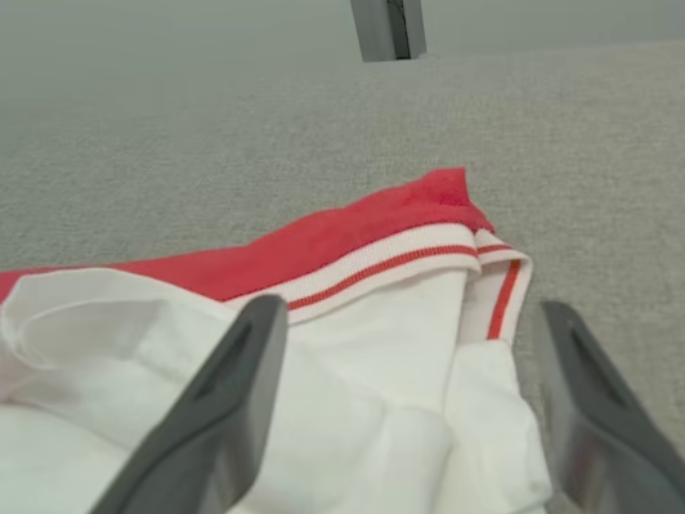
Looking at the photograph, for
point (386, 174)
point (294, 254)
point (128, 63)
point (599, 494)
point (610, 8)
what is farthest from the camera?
point (128, 63)

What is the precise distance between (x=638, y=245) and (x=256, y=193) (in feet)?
0.494

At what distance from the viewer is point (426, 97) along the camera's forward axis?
31.5 centimetres

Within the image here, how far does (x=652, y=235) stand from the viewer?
197 millimetres

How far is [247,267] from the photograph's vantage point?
210mm

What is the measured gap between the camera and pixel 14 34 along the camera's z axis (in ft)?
2.475

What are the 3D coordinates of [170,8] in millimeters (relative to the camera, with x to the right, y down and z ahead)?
(-177, -259, 694)

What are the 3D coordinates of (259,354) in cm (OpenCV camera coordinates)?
(-1.2, 1.4, 9.1)

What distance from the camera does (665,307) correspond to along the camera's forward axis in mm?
172

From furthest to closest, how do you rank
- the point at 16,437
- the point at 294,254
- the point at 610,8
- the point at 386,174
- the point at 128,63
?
the point at 128,63 → the point at 610,8 → the point at 386,174 → the point at 294,254 → the point at 16,437

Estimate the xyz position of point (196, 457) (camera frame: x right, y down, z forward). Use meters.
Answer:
(-0.017, 0.024, 0.075)

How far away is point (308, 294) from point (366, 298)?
1.8 cm

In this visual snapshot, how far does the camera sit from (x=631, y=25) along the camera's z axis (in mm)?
601

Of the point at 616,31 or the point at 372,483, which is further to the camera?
the point at 616,31

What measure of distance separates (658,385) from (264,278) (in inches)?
4.65

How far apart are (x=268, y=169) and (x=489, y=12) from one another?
0.442m

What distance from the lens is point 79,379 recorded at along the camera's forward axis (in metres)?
0.156

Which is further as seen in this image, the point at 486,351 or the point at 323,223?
the point at 323,223

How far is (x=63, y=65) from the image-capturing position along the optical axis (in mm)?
764

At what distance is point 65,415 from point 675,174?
8.25 inches

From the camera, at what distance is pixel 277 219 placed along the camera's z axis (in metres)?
0.248

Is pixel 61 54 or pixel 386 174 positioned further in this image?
pixel 61 54

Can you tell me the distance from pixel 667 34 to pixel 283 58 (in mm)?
392
